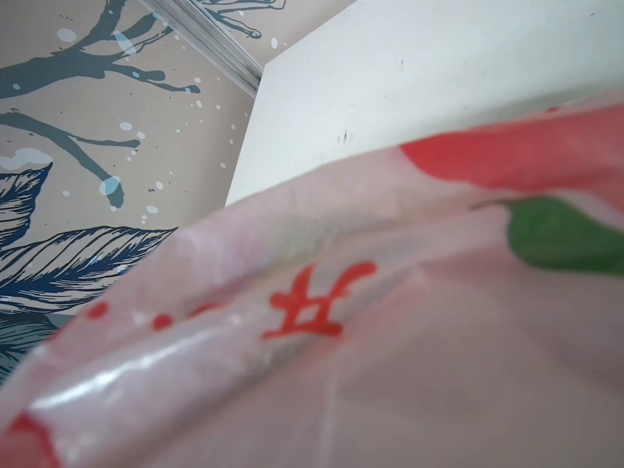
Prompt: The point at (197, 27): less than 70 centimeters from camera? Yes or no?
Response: yes

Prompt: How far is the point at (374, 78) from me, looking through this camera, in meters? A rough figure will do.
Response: 0.29

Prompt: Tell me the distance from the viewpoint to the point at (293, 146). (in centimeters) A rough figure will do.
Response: 36

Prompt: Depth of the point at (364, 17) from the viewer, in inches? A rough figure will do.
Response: 13

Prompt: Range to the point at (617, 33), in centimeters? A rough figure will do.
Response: 15

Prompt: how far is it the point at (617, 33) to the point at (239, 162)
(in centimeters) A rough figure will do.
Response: 44

